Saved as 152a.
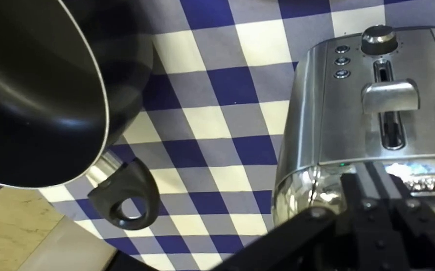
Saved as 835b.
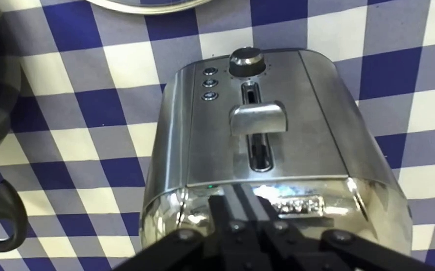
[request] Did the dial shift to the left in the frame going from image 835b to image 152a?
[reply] No.
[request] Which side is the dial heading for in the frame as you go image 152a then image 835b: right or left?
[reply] Left.
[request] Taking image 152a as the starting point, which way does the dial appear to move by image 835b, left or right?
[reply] Left.
